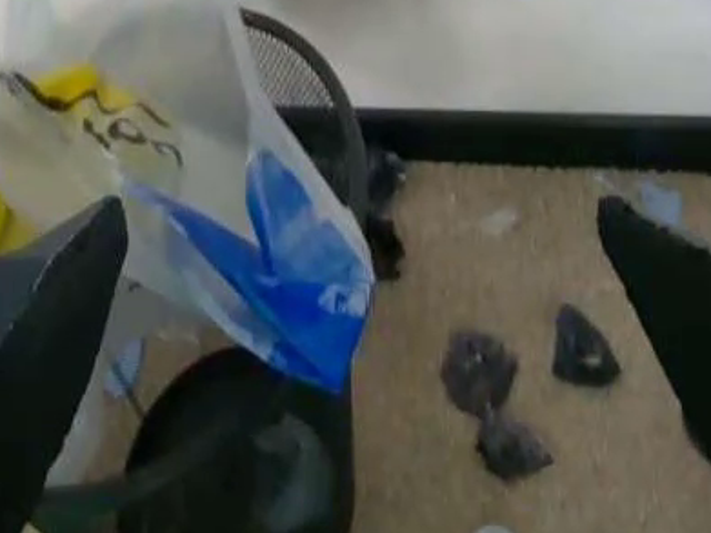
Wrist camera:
What's the range from the camera to the spot at pixel (566, 532), in cm? A rough figure will do.
45 cm
The spot at pixel (419, 97) is how far from the camera, in cm? A rough figure will do.
58 cm
Where along the depth axis is the spot at pixel (548, 222), counting from the camera, in cm? A rough figure will do.
57 cm
How far does the camera sit from the spot at pixel (266, 524), in cm? A rough figure will do.
45 cm
Tell me the distance from the viewpoint to the spot at pixel (380, 2). (Unit: cm) A rough figure will do.
52 cm
Report the depth value at the spot at pixel (277, 48). (Unit: cm) A rough figure will do.
33 cm
